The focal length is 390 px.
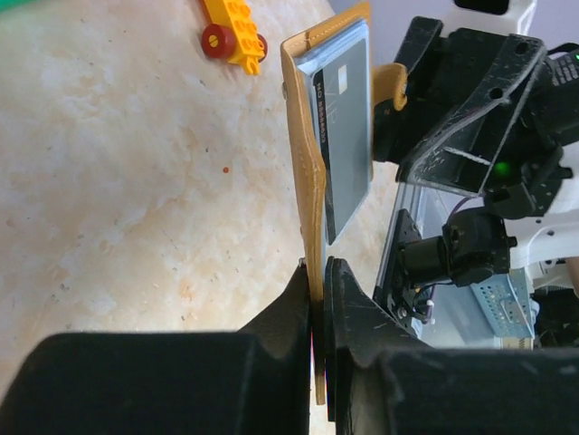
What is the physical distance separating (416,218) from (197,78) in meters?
0.457

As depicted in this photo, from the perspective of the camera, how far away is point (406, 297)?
20.38 inches

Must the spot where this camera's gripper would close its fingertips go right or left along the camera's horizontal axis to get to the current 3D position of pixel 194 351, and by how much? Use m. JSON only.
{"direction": "left", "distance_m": 0.022}

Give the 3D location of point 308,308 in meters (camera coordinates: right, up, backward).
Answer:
(0.005, -0.023, -0.099)

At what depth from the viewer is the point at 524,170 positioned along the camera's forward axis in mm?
329

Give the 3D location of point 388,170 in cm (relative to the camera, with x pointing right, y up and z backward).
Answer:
(16.2, 7.6, -62.6)

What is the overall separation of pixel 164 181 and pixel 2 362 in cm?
13.3

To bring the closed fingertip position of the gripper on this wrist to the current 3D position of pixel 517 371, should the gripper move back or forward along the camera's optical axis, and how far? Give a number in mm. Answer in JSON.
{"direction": "back", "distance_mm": 118}

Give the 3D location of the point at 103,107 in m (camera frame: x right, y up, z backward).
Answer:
(-0.114, 0.068, -0.251)

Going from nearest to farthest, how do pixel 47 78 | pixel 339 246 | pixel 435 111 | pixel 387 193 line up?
1. pixel 47 78
2. pixel 435 111
3. pixel 339 246
4. pixel 387 193

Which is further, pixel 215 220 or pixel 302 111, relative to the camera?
pixel 215 220

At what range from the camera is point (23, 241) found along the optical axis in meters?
0.199

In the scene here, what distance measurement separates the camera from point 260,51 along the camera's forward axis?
13.85 inches

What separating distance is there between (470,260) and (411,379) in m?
0.484

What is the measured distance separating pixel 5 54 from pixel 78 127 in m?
0.046

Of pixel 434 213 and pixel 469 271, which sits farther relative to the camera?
pixel 434 213

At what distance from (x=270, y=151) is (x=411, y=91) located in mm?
163

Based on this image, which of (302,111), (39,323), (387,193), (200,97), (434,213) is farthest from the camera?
(434,213)

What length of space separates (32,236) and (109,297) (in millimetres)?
49

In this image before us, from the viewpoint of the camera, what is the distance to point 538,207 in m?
0.356

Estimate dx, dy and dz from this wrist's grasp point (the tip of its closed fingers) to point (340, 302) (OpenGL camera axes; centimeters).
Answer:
(-0.1, -0.2, 5.0)

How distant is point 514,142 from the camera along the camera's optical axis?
1.039 feet

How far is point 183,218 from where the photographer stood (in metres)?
0.277

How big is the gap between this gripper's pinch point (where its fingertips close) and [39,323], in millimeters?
143

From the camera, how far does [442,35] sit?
0.849 ft

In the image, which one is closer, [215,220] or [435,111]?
[435,111]

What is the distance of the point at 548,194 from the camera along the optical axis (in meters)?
0.345
